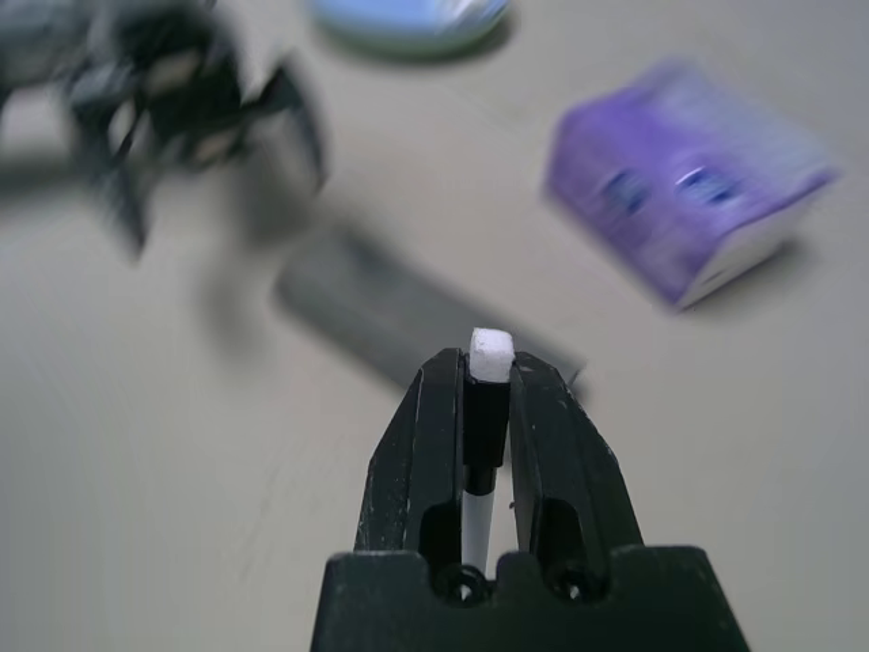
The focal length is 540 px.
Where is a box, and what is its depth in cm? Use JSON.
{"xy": [693, 179], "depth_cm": 27.0}
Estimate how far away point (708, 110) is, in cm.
28.7
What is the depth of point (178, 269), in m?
0.318
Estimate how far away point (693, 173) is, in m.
0.273
